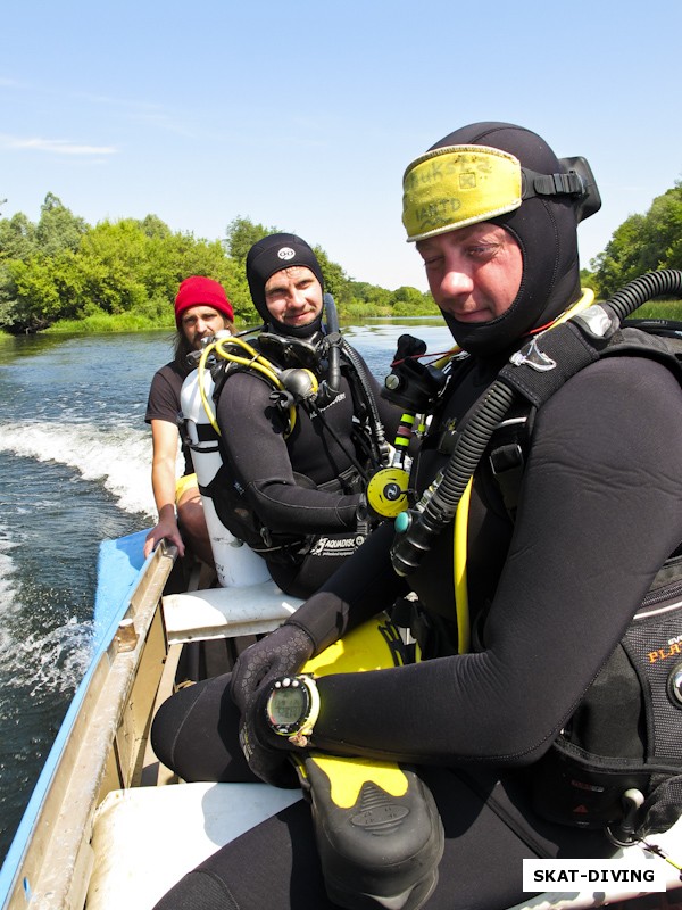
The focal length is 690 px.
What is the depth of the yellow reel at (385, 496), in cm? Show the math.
Edges: (387, 466), (387, 519)
Real span: about 13.4 cm
Span in the image = 519 - 466 = 53 px
Distance = focal length * real span / span in the image = 690 * 13.4 / 53 = 174.5 cm
